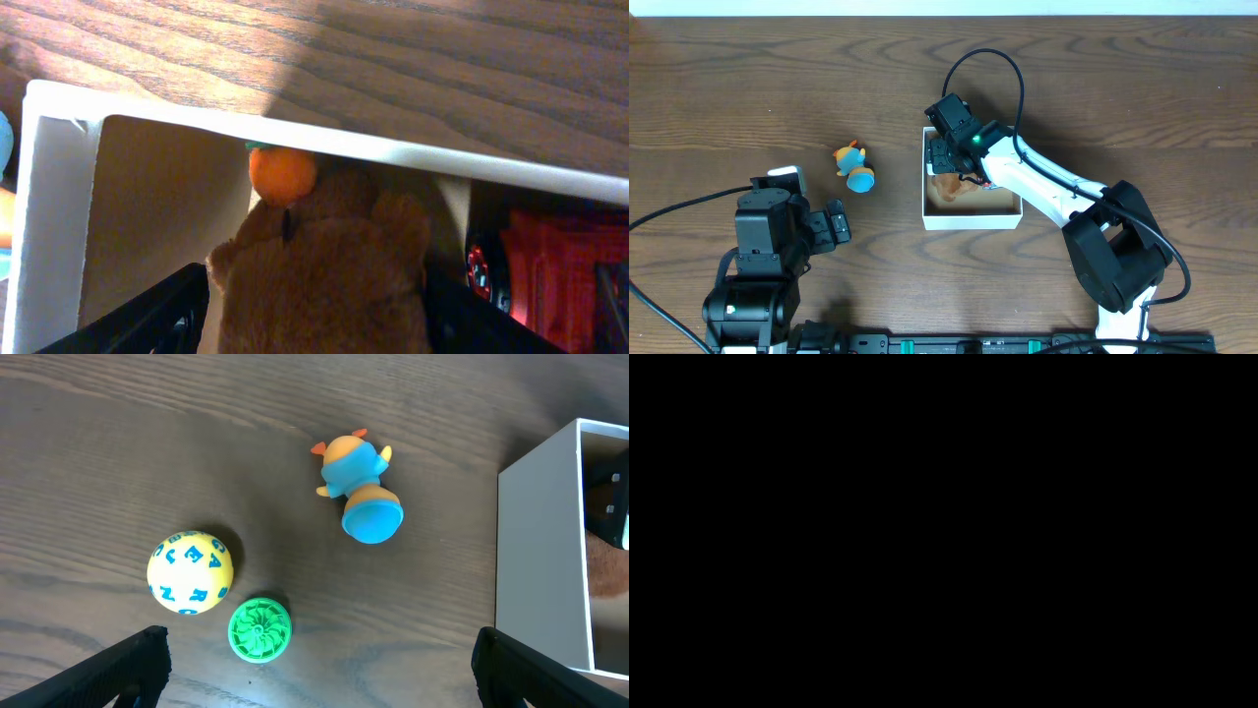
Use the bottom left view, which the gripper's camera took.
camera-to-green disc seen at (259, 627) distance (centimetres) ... 25.8
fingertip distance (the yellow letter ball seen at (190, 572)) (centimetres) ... 16.5
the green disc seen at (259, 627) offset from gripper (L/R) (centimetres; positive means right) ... -4.6
